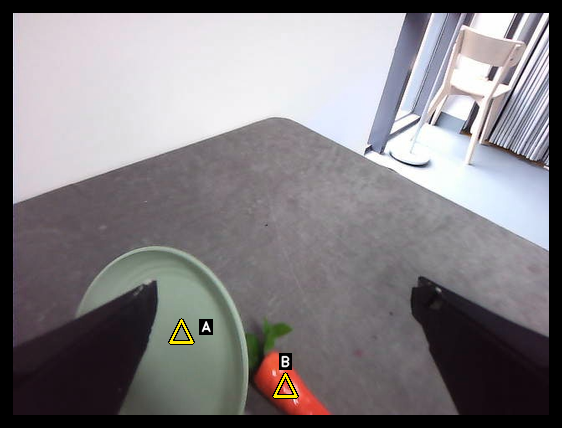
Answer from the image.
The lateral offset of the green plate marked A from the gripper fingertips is 3.9 inches left.
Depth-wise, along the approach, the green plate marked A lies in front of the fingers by 7.2 inches.
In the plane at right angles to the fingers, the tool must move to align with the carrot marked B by 0.1 inches left and 9.4 inches down.
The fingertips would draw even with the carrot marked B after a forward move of 7.9 inches.
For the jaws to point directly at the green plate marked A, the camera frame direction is down.
